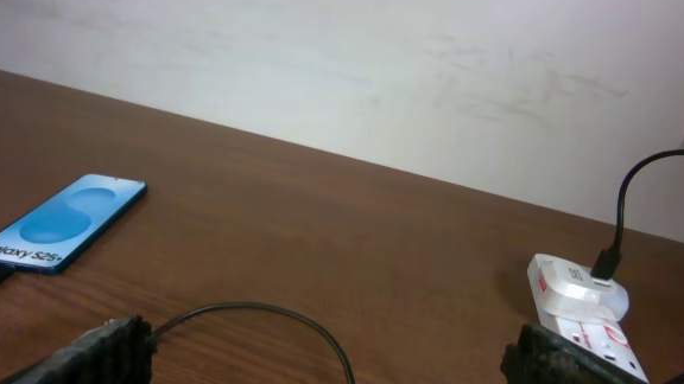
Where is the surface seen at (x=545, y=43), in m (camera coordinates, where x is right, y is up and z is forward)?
(0.266, 0.195, 0.508)

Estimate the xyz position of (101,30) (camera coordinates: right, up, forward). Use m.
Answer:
(-0.404, 0.272, 0.636)

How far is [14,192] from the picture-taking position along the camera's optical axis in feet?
1.311

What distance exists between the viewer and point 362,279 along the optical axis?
379 mm

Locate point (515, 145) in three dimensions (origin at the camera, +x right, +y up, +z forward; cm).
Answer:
(25.7, 6.9, 57.4)

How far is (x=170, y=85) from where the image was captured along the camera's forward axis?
65.4 cm

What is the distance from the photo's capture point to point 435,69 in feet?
1.810

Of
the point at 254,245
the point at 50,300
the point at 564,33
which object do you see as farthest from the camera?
the point at 564,33

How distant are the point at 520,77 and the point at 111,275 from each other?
21.28 inches

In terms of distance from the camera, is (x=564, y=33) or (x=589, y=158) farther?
(x=589, y=158)

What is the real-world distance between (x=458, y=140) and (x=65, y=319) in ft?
1.715

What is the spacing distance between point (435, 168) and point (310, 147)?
20.7 centimetres

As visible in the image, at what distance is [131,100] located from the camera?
682 mm

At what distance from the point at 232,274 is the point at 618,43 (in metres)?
0.539

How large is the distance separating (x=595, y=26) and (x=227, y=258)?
0.522m

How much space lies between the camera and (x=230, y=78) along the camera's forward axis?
624 mm

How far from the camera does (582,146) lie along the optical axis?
1.819 feet

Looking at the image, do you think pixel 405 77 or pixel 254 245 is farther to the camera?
pixel 405 77

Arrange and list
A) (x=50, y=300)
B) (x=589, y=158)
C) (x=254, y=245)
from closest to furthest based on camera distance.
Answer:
(x=50, y=300), (x=254, y=245), (x=589, y=158)

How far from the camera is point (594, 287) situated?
1.094 feet

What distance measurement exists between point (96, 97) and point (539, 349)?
2.618 ft

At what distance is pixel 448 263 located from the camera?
0.428m

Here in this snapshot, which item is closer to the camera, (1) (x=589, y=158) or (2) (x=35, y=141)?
(2) (x=35, y=141)
